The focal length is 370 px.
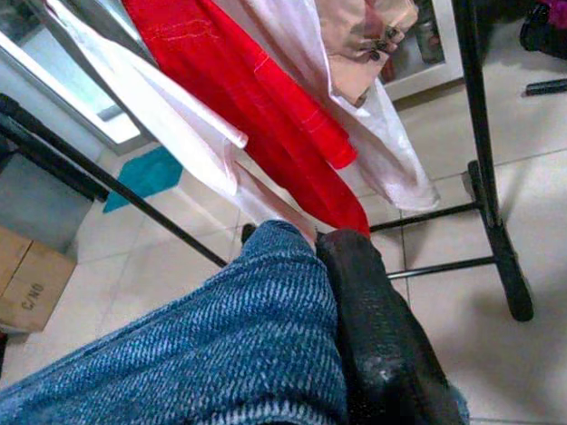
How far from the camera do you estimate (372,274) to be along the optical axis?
2.79 inches

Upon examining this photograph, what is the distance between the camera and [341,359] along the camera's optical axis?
6.1cm

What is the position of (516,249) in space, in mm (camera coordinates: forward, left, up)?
(762, -490, -77)

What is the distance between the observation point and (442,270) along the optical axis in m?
0.81

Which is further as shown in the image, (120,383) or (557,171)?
(557,171)

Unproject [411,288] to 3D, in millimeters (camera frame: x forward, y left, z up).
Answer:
(829, -291, -172)

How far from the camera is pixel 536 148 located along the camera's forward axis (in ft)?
2.79

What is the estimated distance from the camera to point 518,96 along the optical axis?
0.95 metres

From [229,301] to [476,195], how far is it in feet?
3.12

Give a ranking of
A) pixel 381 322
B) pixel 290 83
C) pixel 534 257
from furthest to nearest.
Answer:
pixel 534 257, pixel 290 83, pixel 381 322

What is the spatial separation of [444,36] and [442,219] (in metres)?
0.50

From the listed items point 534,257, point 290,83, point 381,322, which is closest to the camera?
point 381,322

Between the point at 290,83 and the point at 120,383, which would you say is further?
the point at 290,83

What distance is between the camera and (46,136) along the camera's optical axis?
65.5cm

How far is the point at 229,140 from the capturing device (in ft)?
1.56

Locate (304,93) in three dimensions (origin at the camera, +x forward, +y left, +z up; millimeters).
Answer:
(395, -23, 130)

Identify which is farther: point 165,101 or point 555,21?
point 555,21

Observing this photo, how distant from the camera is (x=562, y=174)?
78.7 centimetres

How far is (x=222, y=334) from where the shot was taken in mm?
63

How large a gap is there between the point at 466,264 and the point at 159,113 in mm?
690

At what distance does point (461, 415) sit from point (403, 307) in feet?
0.08

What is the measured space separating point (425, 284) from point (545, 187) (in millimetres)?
336
